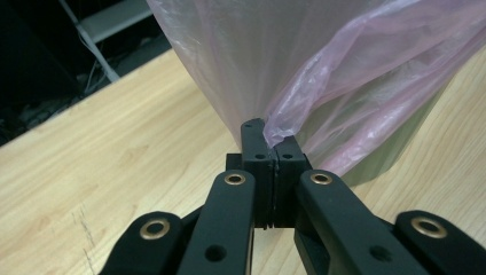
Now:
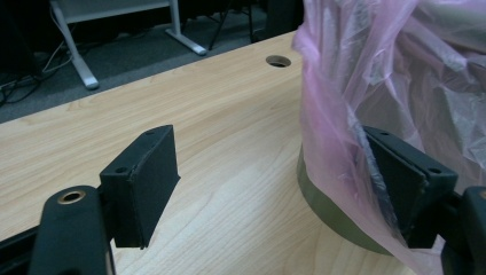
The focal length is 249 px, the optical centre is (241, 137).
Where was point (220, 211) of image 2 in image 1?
[194, 179]
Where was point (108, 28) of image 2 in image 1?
[131, 37]
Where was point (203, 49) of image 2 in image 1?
hidden
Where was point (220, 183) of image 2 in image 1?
[196, 153]
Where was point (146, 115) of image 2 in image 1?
[133, 104]
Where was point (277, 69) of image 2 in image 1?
hidden
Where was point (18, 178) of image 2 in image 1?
[31, 178]
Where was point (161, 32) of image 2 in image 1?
hidden
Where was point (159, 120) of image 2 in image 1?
[145, 105]
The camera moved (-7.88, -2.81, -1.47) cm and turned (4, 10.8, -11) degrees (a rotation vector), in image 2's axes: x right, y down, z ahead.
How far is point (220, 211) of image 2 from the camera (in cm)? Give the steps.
In image 1: (194, 179)
Lens distortion: small
Without the rotation = (194, 179) rotated by (-4, -10.8, 11) degrees = (133, 185)
Parallax in x = 133 - 220 = -87 px
Pixels from centre = 133 - 241 = -108 px
Depth = (focal length * move right - pixels from centre * move ahead) / parallax = (249 * (-7.88) - (-108) * (-1.47)) / (-87) = (-1962.12 - 158.76) / (-87) = -2120.88 / (-87) = 24.4 cm
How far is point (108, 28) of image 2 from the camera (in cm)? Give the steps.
In image 1: (131, 37)
Lens distortion: small
Without the rotation = (131, 37) rotated by (-4, -10.8, 11) degrees = (96, 23)
Parallax in x = 96 - 108 = -12 px
Pixels from centre = 96 - 241 = -145 px
Depth = (focal length * move right - pixels from centre * move ahead) / parallax = (249 * (-7.88) - (-145) * (-1.47)) / (-12) = (-1962.12 - 213.15) / (-12) = -2175.27 / (-12) = 181.3 cm
